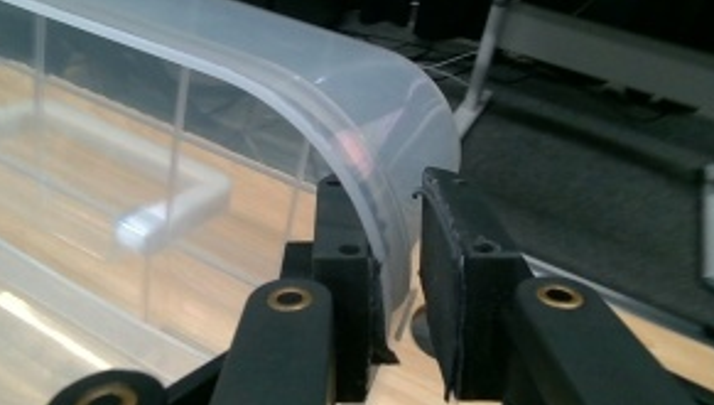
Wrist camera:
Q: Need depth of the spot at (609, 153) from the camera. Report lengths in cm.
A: 167.5 cm
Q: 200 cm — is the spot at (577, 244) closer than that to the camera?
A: Yes
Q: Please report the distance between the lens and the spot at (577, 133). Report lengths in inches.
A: 68.1 in
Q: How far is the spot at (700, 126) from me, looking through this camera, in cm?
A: 183.2 cm
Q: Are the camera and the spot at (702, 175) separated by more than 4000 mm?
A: No
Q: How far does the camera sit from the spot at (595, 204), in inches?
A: 58.9 in
